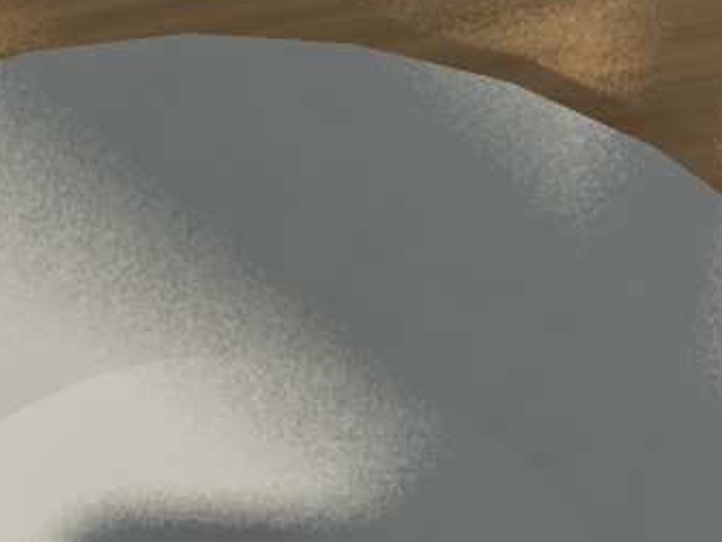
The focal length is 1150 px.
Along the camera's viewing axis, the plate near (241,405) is 137 mm out.
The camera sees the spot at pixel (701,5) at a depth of 125 mm.
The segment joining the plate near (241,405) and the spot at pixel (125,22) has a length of 46 mm.
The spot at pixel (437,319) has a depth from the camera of 128 mm.
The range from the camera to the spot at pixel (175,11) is 125 mm.
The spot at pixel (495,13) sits 125 mm from the camera.
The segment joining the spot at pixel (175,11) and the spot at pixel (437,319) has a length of 44 mm.
